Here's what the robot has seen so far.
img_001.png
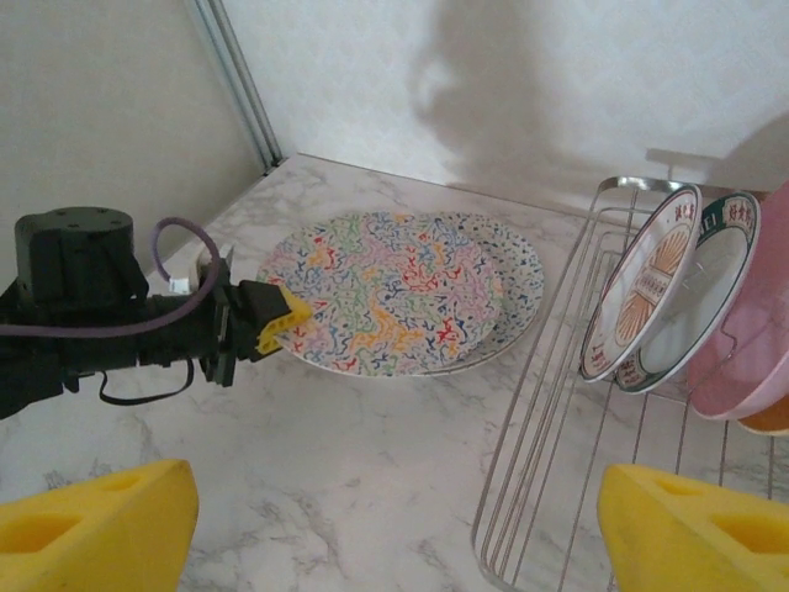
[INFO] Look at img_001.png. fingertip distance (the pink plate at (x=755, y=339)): 333 mm
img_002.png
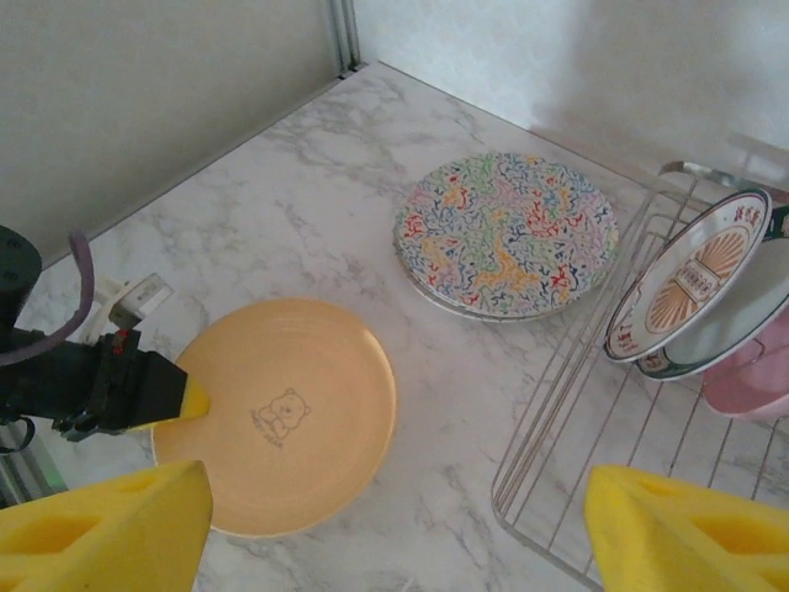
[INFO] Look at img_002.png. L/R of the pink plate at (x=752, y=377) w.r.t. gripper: Right
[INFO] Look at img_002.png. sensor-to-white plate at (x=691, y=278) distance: 418 mm
